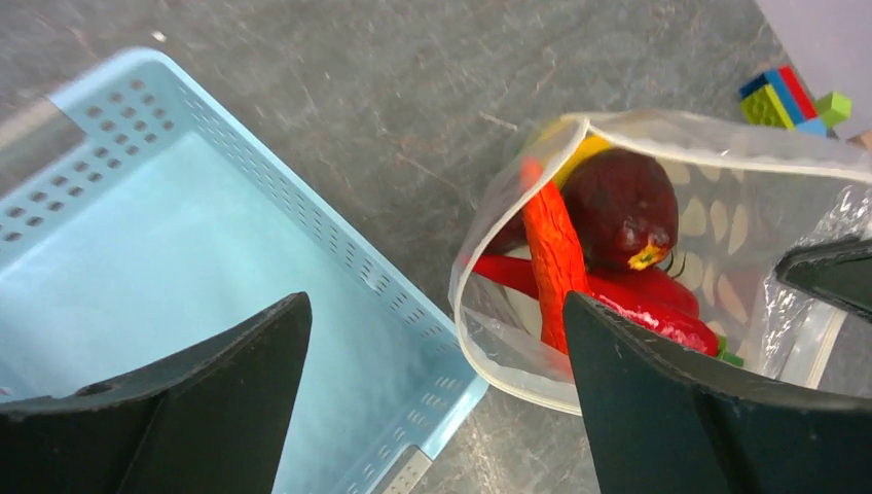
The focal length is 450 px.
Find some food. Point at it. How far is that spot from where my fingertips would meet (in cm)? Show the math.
Where the fingertips would meet: at (437, 303), depth ≈ 14.9 cm
Food: at (619, 195), depth ≈ 27.1 cm
Ahead = object depth - fingertip depth = 27.1 - 14.9 = 12.2 cm
Right of the fingertips ≈ 11.0 cm
Down from the fingertips ≈ -5.1 cm
Distance = √(ahead² + right² + down²) = √(12.2² + 11.0² + (-5.1)²) = 17.2 cm
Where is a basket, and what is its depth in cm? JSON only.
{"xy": [168, 231], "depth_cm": 32.1}
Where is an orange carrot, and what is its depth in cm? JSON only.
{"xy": [552, 239], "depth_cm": 21.0}
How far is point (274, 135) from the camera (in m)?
0.36
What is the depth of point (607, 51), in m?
0.46
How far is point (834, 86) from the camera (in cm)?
51.5
